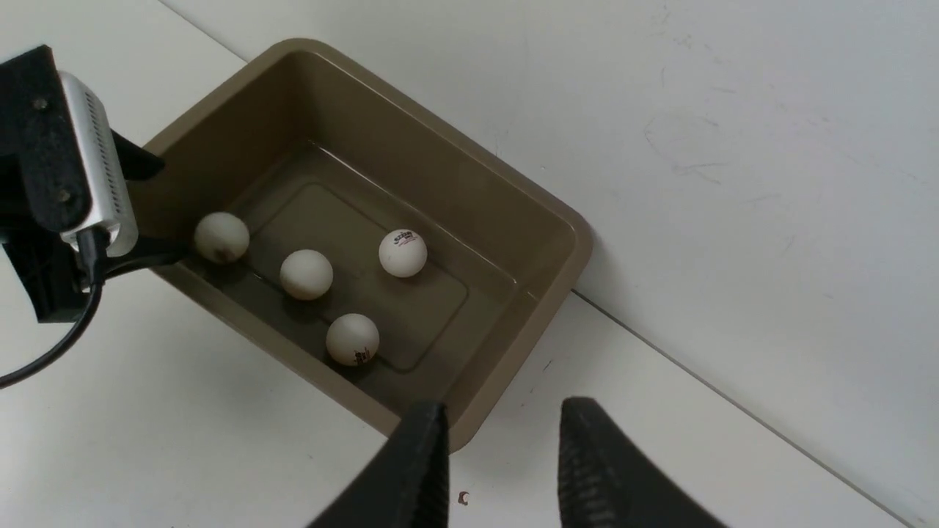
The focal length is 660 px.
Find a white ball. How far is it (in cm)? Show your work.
Pixel: (304, 268)
Endpoints: (279, 275), (332, 275)
Apparent span = 332 - 279 = 53 px
Physical span: about 3.9 cm
Depth = focal length * physical span / apparent span = 660 * 3.9 / 53 = 48.6 cm
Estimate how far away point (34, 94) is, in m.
0.298
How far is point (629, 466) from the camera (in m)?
0.090
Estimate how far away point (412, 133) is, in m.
0.523
